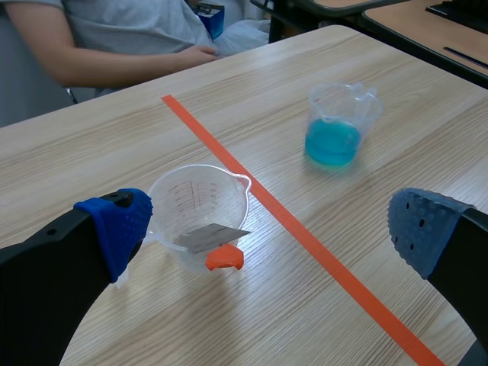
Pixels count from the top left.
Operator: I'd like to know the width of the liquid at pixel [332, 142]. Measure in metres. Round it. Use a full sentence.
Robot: The breadth of the liquid at pixel [332, 142] is about 0.07m.
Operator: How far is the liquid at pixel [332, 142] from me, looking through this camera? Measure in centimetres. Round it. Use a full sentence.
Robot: Measured from the camera, the liquid at pixel [332, 142] is 40cm away.
